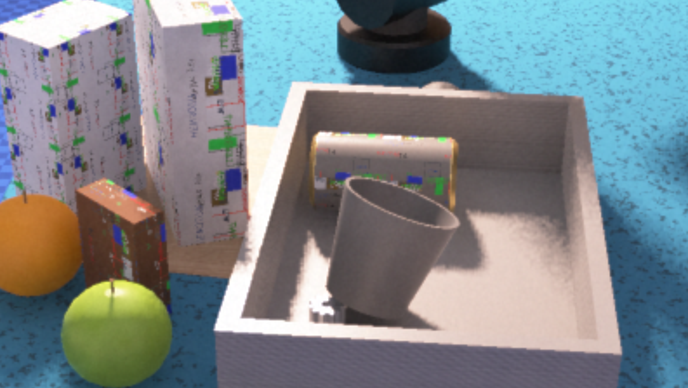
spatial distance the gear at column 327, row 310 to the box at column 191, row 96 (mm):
198
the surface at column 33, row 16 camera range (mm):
1046
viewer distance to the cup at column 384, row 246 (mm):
905
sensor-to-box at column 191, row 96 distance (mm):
988
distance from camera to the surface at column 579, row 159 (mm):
1028
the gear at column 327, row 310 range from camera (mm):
938
